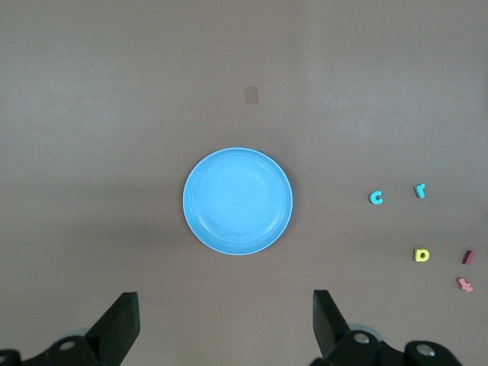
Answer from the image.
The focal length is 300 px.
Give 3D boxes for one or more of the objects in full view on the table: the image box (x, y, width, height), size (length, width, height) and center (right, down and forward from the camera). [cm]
1. blue plate: [183, 147, 110, 108]; [19.4, 19.3, 1.9]; [-1.1, 3.5, 54.8] cm

